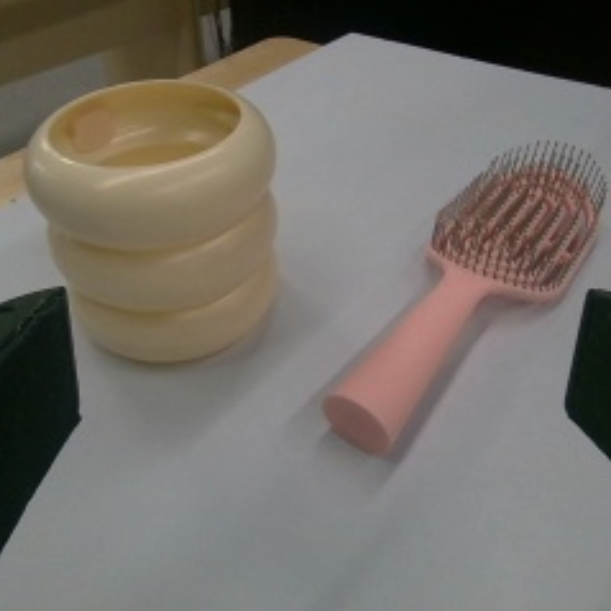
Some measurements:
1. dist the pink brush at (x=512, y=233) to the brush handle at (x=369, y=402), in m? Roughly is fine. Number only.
0.15
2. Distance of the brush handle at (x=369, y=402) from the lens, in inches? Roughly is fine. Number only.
8
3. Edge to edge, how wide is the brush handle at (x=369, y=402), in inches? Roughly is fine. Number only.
1
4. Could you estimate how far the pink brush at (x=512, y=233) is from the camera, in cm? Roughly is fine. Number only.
29
